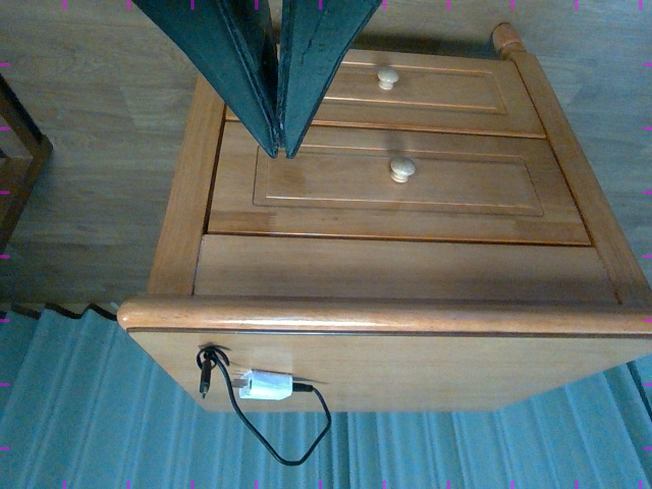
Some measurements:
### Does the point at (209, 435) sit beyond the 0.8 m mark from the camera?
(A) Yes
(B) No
(A)

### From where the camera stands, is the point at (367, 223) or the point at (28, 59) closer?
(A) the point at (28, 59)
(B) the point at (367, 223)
(B)

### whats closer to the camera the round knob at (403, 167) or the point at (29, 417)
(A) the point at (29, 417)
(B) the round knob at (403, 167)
(B)

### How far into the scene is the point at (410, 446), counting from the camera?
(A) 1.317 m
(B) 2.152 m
(A)

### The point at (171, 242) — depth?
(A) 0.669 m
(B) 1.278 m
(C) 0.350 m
(C)

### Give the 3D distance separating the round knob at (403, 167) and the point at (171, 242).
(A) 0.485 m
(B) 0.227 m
(B)

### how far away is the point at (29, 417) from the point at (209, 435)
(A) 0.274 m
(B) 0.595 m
(B)

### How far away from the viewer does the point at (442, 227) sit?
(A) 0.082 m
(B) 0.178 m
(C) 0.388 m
(C)

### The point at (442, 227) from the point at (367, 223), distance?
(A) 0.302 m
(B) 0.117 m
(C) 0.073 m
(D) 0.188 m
(C)

